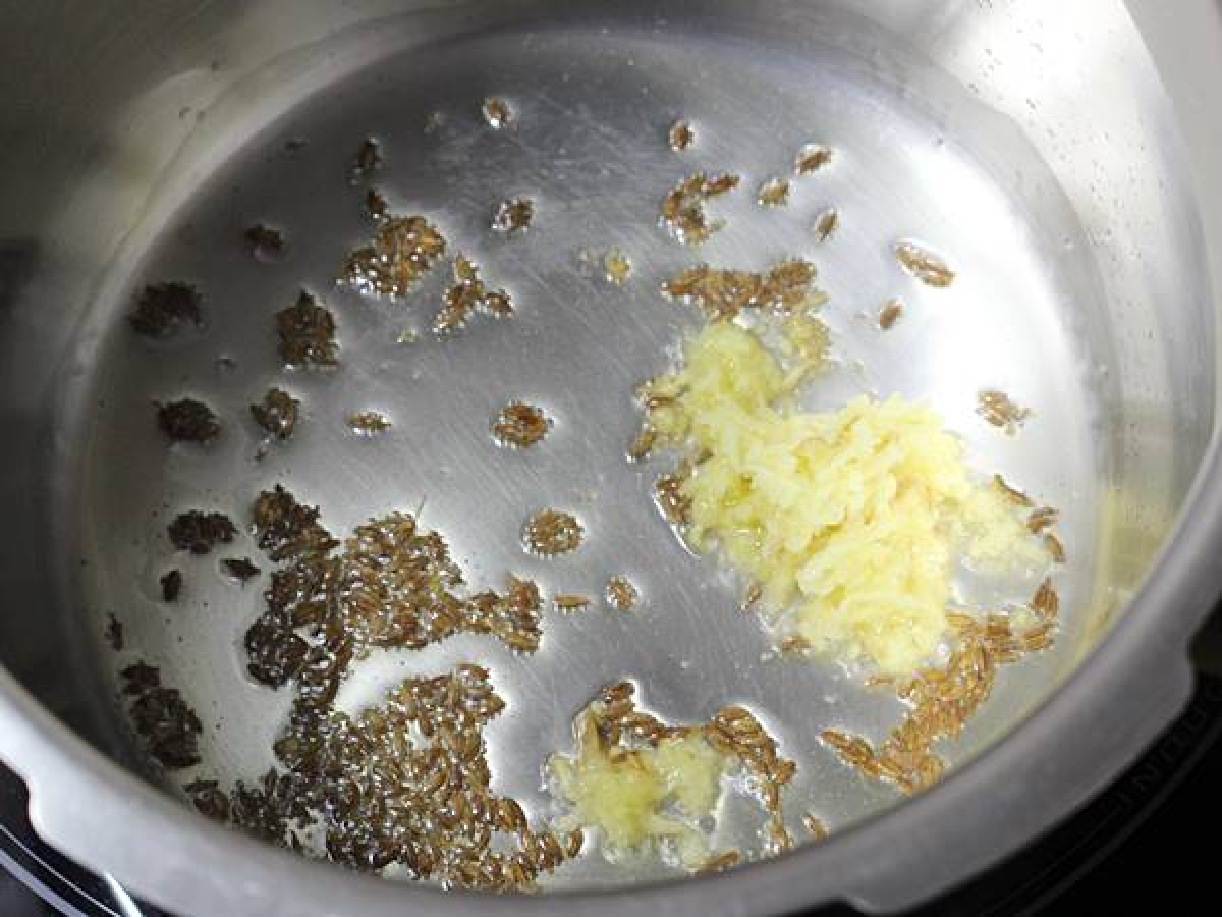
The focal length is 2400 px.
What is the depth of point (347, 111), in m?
0.43
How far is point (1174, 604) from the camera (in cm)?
30.5
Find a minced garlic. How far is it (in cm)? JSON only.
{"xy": [834, 502], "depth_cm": 37.5}
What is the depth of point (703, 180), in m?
0.42
